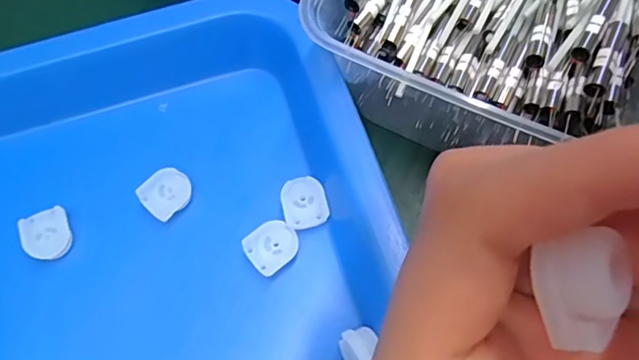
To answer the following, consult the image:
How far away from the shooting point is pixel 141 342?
0.629ft

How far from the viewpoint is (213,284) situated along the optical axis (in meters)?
0.200

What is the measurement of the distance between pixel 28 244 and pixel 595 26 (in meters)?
0.209

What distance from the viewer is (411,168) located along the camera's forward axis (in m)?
0.210

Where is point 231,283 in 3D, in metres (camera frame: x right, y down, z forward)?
(-0.033, 0.039, 0.199)

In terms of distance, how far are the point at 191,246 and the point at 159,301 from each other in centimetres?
2.3

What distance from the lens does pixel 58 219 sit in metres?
0.202

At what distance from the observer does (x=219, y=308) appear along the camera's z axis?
196 mm

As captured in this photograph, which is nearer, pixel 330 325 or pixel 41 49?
pixel 330 325

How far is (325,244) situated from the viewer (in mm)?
199

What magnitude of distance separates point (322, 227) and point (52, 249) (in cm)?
10.1

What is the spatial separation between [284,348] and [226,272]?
0.037 m

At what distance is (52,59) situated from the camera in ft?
0.690

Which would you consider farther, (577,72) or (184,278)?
(184,278)

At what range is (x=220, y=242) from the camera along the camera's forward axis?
0.206m

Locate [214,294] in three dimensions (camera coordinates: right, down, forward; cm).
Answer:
(-3.9, 4.3, 19.8)

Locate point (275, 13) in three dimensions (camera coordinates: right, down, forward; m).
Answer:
(-0.017, -0.067, 0.213)

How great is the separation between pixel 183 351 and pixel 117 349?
0.97 inches

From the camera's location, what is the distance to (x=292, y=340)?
7.37 inches

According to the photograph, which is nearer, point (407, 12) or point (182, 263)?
point (407, 12)
